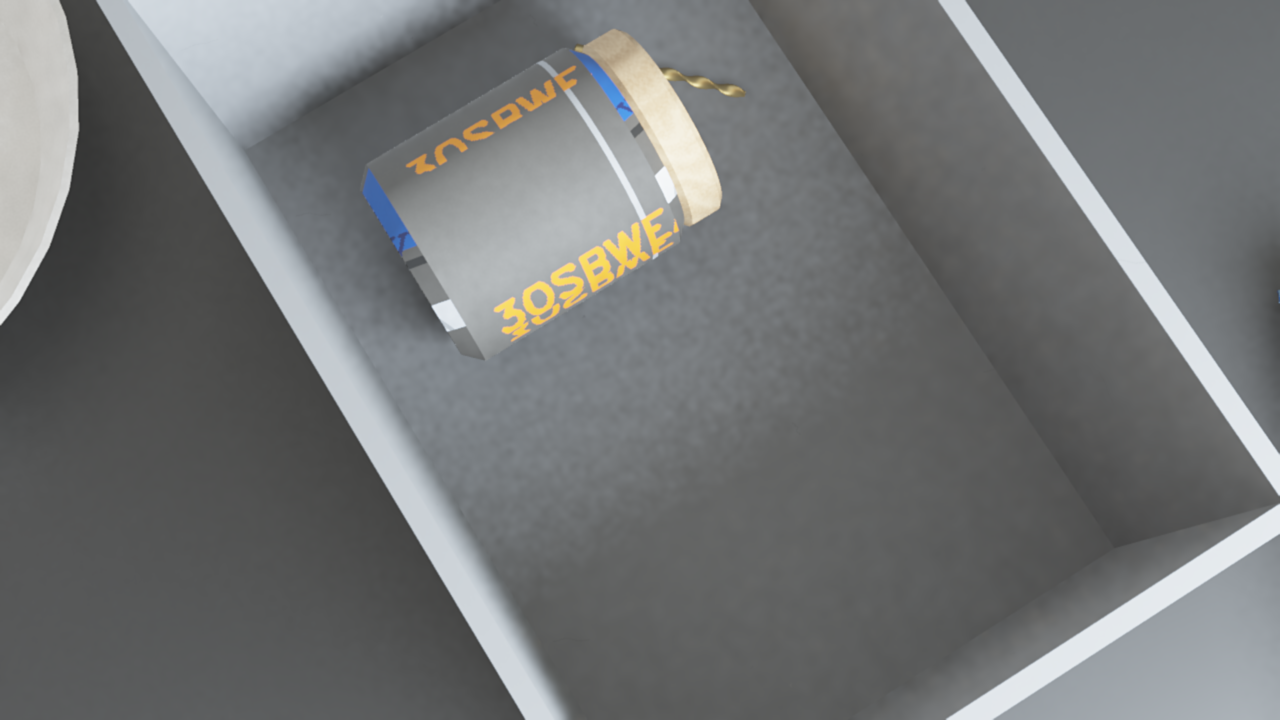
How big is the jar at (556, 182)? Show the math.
Real span ~ 10.3 cm
Endpoints: (411, 271), (683, 106)
Span in the image = sqrt((683 - 411)**2 + (271 - 106)**2) = 318 px
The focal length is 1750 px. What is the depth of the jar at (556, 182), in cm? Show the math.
Distance = focal length * real span / span in the image = 1750 * 10.3 / 318 = 56.7 cm
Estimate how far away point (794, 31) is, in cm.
61.9
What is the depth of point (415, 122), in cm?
64.4
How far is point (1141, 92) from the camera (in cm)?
64.7
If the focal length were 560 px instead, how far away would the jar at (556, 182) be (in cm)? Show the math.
Distance = focal length * real span / span in the image = 560 * 10.3 / 318 = 18.1 cm
